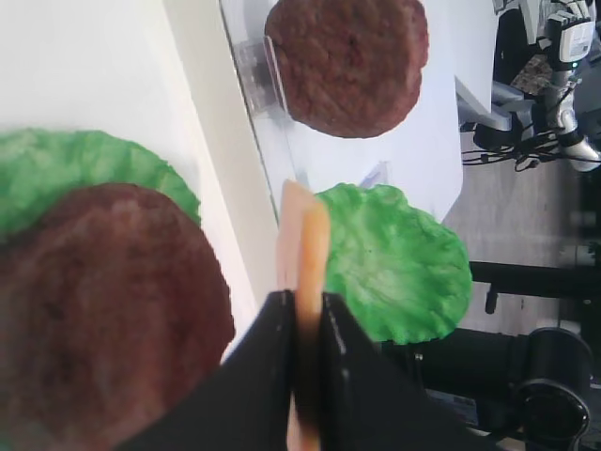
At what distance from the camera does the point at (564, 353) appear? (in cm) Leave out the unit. 44
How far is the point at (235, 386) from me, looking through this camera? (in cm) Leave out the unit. 8
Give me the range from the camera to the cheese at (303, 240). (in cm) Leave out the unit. 11
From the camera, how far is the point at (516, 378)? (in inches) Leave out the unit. 17
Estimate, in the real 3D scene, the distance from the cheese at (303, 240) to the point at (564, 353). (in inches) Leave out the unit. 17
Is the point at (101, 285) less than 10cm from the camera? no
